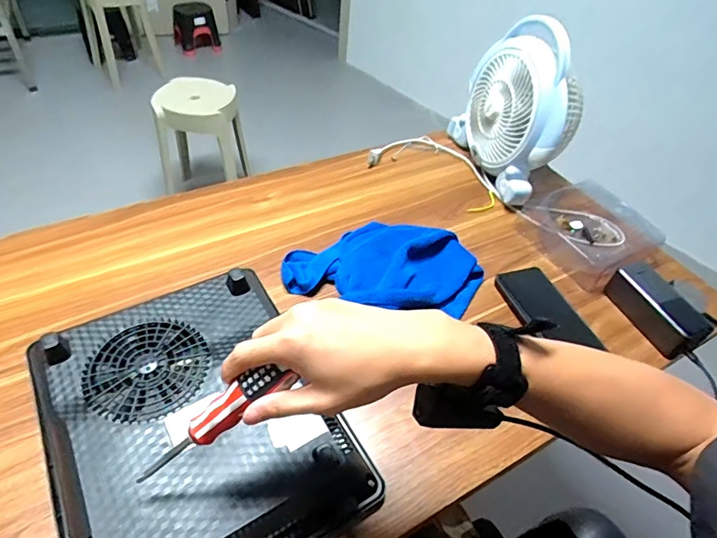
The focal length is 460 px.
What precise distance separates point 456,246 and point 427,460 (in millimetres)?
313

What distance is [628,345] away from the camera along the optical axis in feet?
2.050

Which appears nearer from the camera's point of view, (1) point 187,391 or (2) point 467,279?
(1) point 187,391

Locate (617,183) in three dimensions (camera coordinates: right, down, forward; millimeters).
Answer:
(440, -145, 787)

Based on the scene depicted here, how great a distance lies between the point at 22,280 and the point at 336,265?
16.71 inches

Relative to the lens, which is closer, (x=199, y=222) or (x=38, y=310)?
(x=38, y=310)

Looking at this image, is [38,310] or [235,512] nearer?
[235,512]

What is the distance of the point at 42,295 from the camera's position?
0.619 metres

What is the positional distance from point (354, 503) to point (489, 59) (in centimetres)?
78.2

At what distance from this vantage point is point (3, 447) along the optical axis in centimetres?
46.3

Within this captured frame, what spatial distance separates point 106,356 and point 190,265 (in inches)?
8.53

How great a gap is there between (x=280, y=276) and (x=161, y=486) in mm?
310

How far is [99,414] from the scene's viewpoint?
0.450 m

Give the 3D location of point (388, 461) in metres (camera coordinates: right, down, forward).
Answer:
(0.032, 0.205, 0.495)

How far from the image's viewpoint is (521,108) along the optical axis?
2.573ft

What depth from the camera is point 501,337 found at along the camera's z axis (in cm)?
34.2

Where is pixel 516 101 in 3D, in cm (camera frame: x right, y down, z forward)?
(27.1, -28.7, 79.5)

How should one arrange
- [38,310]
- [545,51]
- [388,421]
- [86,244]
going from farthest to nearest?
[545,51] > [86,244] > [38,310] > [388,421]

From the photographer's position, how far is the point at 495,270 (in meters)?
0.724

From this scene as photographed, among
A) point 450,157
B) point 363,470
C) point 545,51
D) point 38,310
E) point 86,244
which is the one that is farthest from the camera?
point 450,157

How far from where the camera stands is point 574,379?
338 millimetres

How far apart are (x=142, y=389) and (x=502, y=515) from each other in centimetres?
55.3

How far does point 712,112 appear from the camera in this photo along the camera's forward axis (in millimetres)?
451
